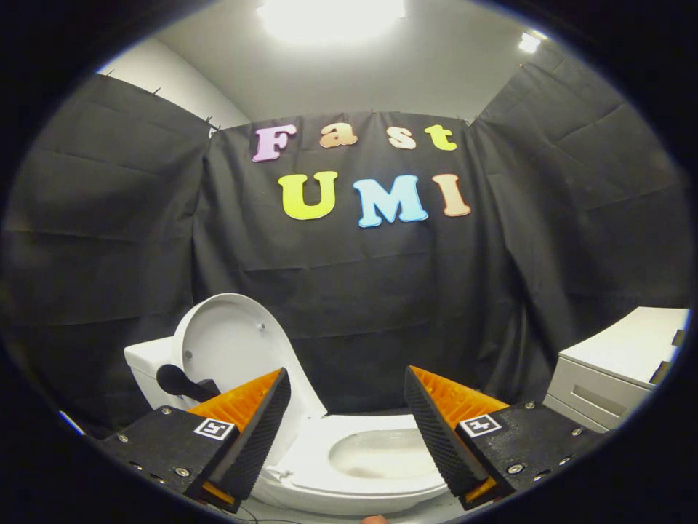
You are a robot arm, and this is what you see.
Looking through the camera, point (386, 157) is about 1.34 metres away.
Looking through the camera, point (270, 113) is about 2.23 metres away.
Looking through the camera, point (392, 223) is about 1.23 metres away.
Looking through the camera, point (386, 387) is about 1.05 metres away.
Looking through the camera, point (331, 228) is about 1.21 metres away.
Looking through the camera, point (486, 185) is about 1.24 metres away.
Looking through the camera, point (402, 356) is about 1.08 metres away.
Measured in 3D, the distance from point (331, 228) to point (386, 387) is 0.98 metres.
